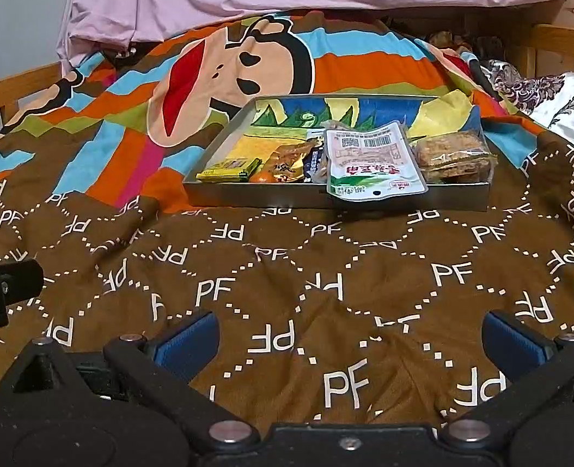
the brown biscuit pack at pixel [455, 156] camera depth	392 millimetres
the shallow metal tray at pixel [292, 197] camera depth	443 millimetres
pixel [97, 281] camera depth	313 millimetres
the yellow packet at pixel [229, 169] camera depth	469 millimetres
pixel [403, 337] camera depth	241 millimetres
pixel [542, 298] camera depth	238 millimetres
